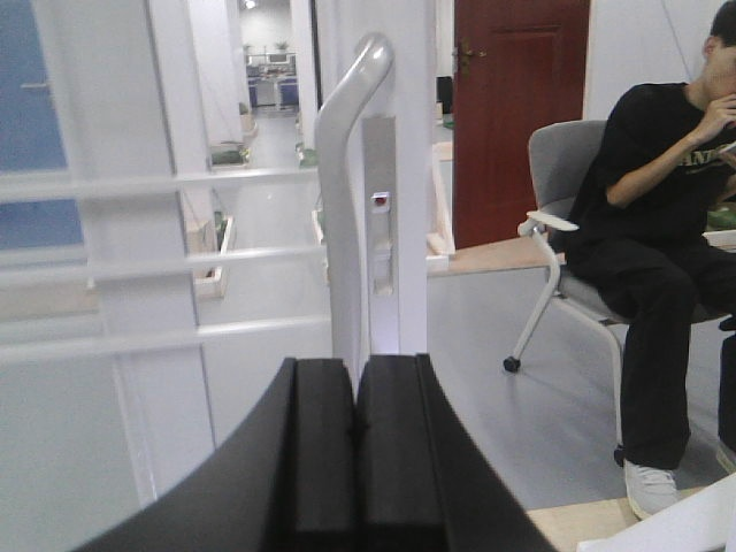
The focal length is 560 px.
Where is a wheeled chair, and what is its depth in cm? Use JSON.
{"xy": [552, 230], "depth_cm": 171.2}
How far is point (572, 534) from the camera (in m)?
1.292
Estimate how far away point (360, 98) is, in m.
0.379
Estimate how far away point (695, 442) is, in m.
1.571
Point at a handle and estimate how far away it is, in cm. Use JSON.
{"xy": [342, 194], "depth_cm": 40.3}
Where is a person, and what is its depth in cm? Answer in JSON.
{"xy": [661, 219], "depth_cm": 157.4}
